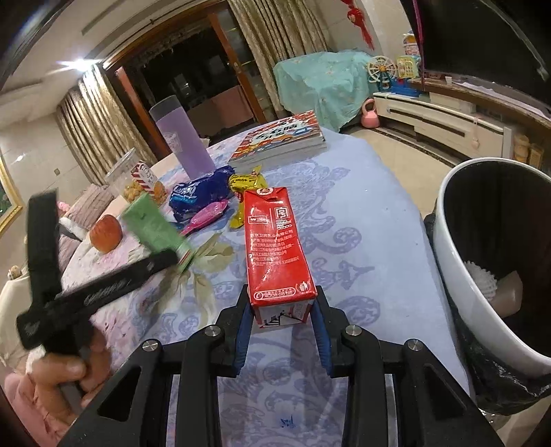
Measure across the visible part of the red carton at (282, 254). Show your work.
Physical size ≈ 2.9 cm
Opposite edges: (246, 260), (303, 252)
Size in the image = sqrt((303 - 246)^2 + (260 - 252)^2) = 58 px
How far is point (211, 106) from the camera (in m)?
3.030
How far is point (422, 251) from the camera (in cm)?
11.6
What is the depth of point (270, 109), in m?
2.366
